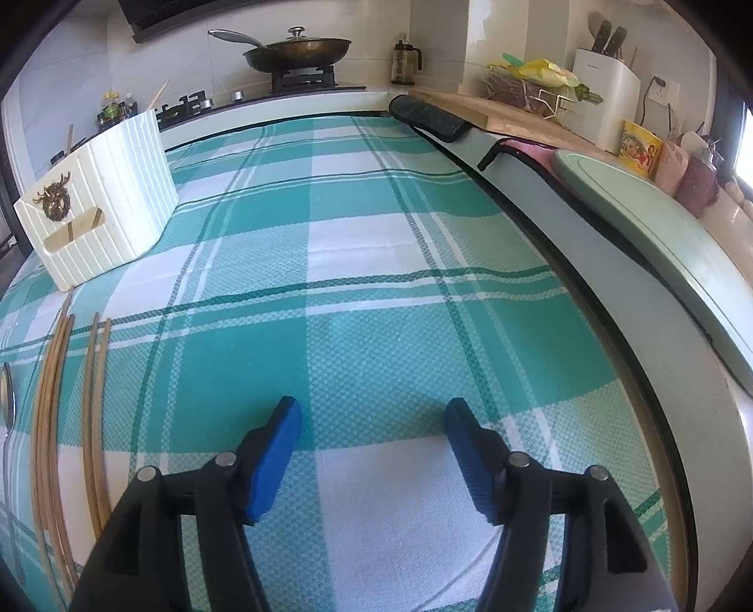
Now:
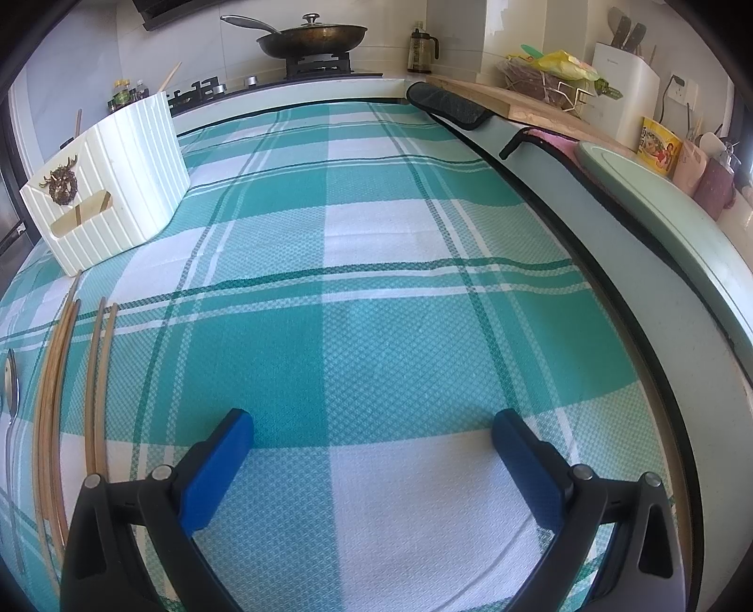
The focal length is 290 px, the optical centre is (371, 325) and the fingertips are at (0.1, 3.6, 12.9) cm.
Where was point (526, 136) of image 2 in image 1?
[503, 147]
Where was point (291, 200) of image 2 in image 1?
[276, 217]
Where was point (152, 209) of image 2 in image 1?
[142, 225]
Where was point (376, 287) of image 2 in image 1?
[357, 300]
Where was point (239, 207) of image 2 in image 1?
[226, 224]
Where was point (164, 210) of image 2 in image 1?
[154, 227]
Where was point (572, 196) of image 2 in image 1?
[548, 204]
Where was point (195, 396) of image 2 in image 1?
[188, 406]
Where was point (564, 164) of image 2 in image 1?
[539, 173]
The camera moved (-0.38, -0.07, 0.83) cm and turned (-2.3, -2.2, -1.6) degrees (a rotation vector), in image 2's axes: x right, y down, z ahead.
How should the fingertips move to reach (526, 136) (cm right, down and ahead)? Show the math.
Same point in image 1: (503, 147)
Lens distortion: too large to triangulate
Depth: about 18.1 cm
Right of the camera: about 13.2 cm
Down from the camera: about -16.1 cm
Offset = (right, down, depth) - fingertips = (13.2, -16.1, 18.1) - (0.1, 3.6, 12.9) = (13.1, -19.7, 5.2) cm
Between the fingers? no
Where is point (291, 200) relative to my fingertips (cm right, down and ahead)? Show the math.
Same point in image 1: (276, 217)
Lens distortion: small
Corrected for the turn = (276, 217) rotated by (2.3, 2.2, 1.6) degrees = (290, 202)
Shift in y = 202 - 200 = 2 px, too small to triangulate
Depth: about 21.5 cm
Right of the camera: about -6.6 cm
Down from the camera: about -10.2 cm
Offset = (right, down, depth) - fingertips = (-6.6, -10.2, 21.5) - (0.1, 3.6, 12.9) = (-6.7, -13.8, 8.6) cm
Between the fingers? no
